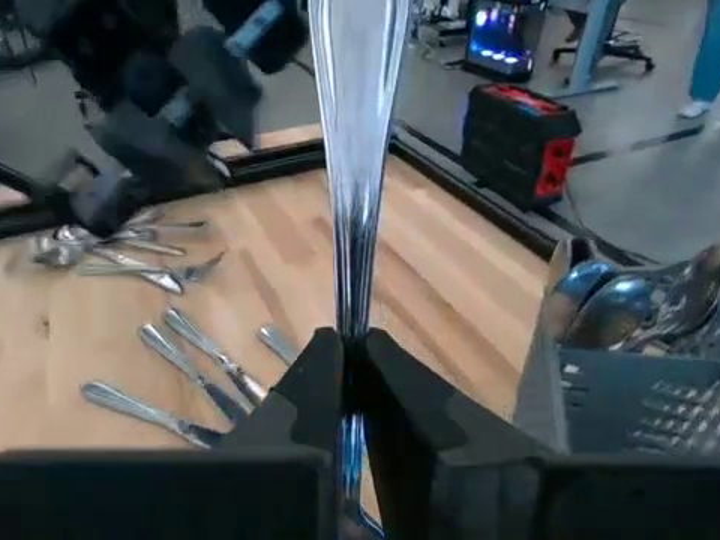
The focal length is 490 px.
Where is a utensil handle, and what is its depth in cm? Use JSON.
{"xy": [273, 338], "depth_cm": 47.1}
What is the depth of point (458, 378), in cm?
42.3
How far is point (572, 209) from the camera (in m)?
1.97
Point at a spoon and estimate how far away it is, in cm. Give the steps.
Pixel: (617, 312)
Edge pixels: (573, 346), (650, 286)
Span in pixels = sqrt((650 - 573)^2 + (346 - 286)^2) = 98 px
Physical span ≈ 5.1 cm
Depth = focal length * physical span / span in pixels = 490 * 5.1 / 98 = 25.5 cm
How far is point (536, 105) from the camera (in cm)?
184.4
